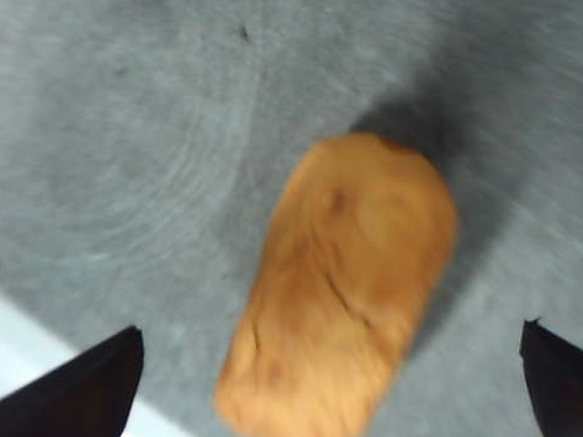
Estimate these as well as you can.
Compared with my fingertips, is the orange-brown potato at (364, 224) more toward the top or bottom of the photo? Top.
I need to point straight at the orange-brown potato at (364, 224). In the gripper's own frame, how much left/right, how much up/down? Right: 0.007 metres; up: 0.021 metres.
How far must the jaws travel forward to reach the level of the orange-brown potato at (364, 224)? About 0.019 metres.
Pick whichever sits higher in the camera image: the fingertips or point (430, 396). The fingertips.
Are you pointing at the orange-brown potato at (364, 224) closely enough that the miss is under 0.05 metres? Yes.
